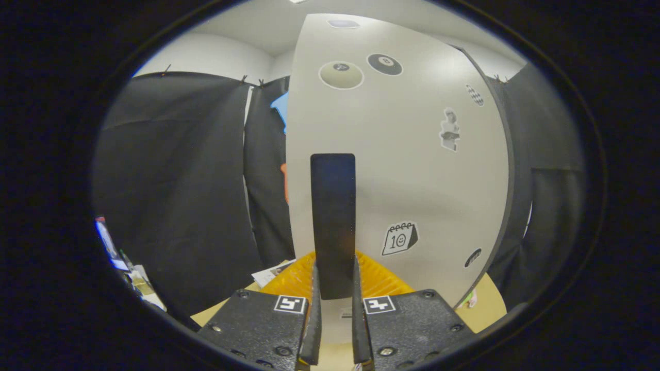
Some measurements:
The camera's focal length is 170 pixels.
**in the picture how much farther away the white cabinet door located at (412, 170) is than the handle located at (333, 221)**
3.8 cm

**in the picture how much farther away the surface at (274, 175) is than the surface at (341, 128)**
63.0 cm

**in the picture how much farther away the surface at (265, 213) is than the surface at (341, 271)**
68.2 cm

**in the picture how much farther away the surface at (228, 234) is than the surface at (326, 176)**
62.5 cm

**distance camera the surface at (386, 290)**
7.8 cm

